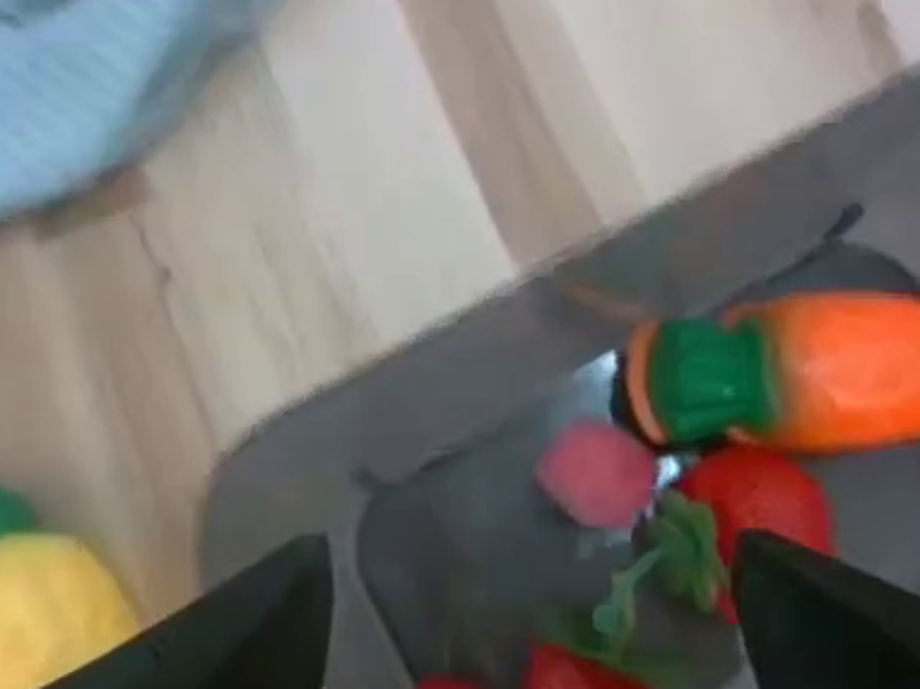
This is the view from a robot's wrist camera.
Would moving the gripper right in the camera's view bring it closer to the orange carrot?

Yes

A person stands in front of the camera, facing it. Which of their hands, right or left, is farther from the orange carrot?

Right

